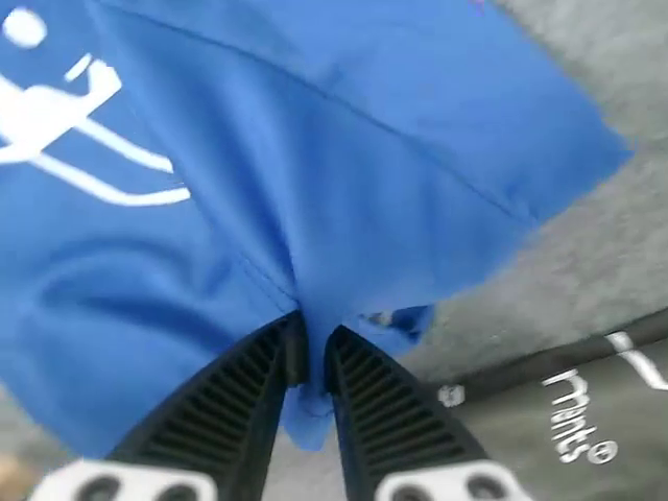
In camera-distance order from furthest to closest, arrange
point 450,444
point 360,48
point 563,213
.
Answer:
point 563,213 > point 360,48 > point 450,444

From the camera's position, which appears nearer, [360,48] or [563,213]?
[360,48]

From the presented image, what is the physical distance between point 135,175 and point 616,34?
7.02 inches

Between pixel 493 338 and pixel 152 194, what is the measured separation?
0.154 meters

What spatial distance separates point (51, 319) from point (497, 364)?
18.9 cm

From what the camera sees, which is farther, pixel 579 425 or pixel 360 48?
pixel 579 425

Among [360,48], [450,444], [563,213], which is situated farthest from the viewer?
[563,213]

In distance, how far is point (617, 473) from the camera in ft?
0.750

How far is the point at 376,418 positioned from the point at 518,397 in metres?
0.124

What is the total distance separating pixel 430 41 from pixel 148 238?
12.3 centimetres

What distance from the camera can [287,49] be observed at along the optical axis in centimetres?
15.7

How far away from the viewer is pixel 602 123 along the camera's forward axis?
173 millimetres

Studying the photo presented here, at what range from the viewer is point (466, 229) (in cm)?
17.9

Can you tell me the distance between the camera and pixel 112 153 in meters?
0.168

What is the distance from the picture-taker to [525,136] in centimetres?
16.7

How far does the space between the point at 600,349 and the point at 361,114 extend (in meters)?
0.142

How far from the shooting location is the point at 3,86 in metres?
0.163

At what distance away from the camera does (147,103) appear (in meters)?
0.157

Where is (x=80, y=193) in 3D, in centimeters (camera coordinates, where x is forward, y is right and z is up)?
(17.3, -9.6, 2.1)

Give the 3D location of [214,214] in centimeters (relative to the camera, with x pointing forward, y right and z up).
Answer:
(17.0, -4.7, 1.3)

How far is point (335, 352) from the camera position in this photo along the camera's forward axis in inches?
4.59

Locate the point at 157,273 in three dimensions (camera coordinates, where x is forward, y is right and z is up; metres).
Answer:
(0.182, -0.072, -0.009)

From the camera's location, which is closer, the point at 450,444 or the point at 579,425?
the point at 450,444
